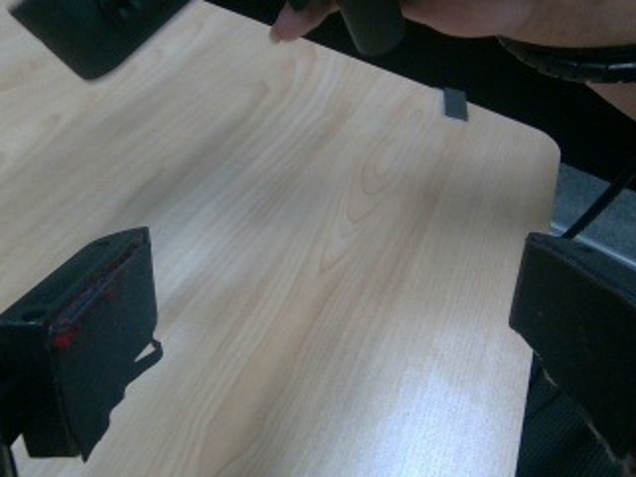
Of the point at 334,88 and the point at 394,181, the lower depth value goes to the point at 394,181.
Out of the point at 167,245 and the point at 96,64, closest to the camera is the point at 96,64.
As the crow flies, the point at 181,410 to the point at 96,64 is 15.4 cm.
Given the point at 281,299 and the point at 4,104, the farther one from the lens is the point at 4,104.
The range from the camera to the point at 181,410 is 19.7 cm.
